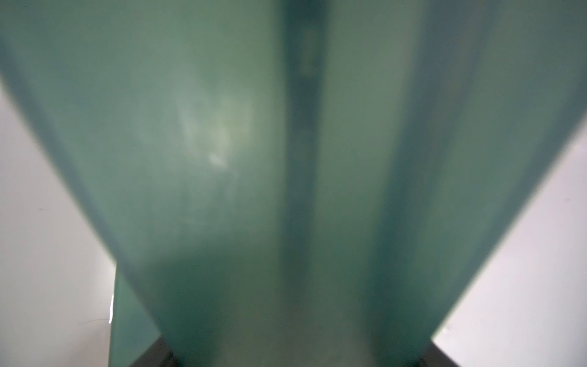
[INFO] depth separation pixel (528, 231) to pixel (84, 237): 35 mm.
[INFO] distant one of pixel (526, 235), pixel (60, 290): Pixel (60, 290).
[INFO] pixel (526, 235) / pixel (528, 231) distance: 2 mm.
[INFO] pixel (492, 328) vs pixel (86, 244) nearer camera: Pixel (492, 328).
[INFO] pixel (69, 290) depth (from camera): 132 mm.
